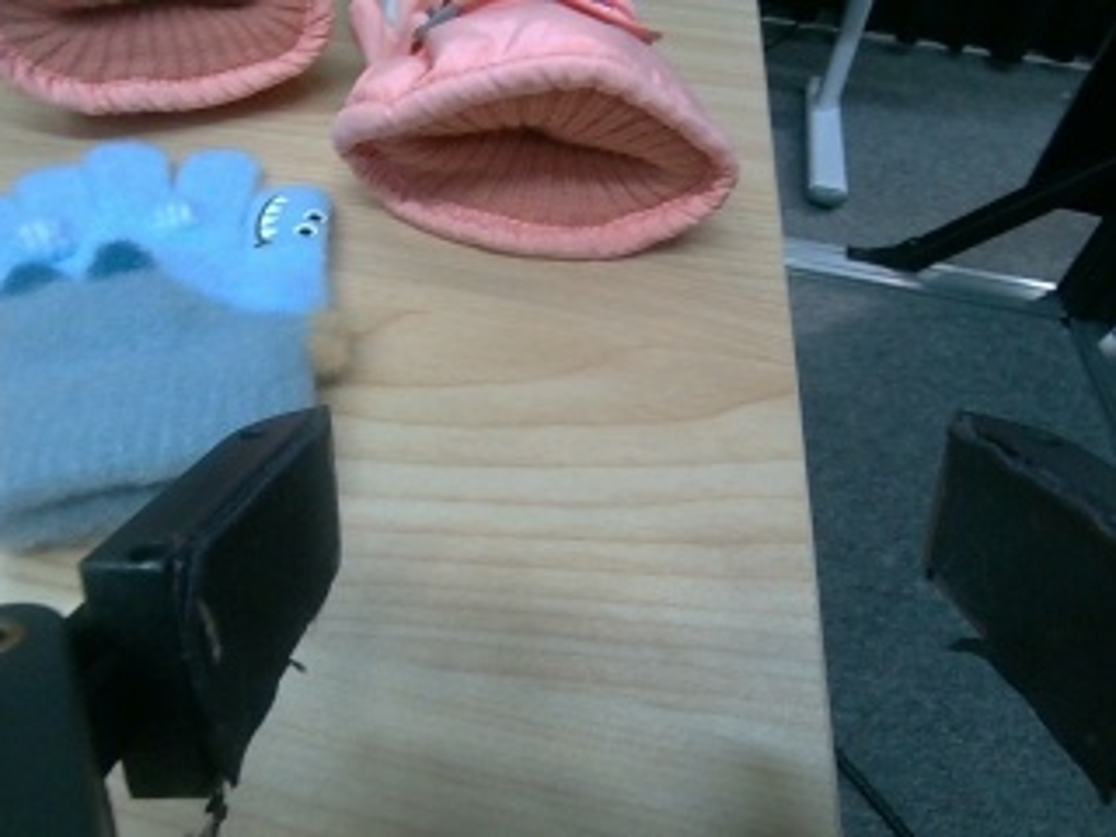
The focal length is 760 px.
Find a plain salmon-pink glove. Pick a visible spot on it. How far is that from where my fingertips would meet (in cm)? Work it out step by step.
Where the fingertips would meet: pixel (616, 461), depth ≈ 11.2 cm
Plain salmon-pink glove: pixel (524, 130), depth ≈ 19.3 cm
Ahead = object depth − fingertip depth = 19.3 − 11.2 = 8.1 cm
Right of the fingertips ≈ -1.7 cm
Down from the fingertips ≈ -8.0 cm
Total distance = √(ahead² + right² + down²) = √(8.1² + (-1.7)² + (-8.0)²) = 11.5 cm
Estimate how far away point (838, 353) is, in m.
1.119
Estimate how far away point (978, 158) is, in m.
1.572
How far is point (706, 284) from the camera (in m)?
0.199
